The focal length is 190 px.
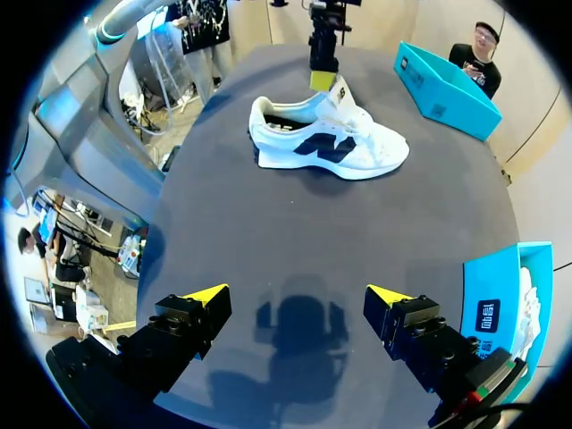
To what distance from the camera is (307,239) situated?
289 millimetres

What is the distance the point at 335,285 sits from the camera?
0.863 ft

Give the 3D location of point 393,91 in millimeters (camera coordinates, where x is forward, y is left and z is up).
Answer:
(434, -301, 404)

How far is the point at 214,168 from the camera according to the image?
1.146 feet

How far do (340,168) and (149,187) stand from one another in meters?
0.692

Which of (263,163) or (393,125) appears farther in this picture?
(393,125)

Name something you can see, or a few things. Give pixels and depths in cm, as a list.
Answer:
- shoe (326, 143): 26.5 cm

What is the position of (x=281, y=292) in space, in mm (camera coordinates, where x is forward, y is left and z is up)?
(263, 25, -108)

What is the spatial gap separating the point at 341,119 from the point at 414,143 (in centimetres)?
23.5

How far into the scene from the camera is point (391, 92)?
0.431m

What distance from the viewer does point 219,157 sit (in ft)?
1.176

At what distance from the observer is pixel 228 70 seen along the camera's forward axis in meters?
1.195

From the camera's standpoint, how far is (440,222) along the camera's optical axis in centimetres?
28.6

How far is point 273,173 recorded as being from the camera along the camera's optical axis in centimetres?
33.5

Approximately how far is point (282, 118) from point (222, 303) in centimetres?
30.2

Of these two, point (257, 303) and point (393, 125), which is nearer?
point (257, 303)

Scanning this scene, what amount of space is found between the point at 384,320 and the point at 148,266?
1.315 ft

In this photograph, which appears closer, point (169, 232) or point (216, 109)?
point (169, 232)
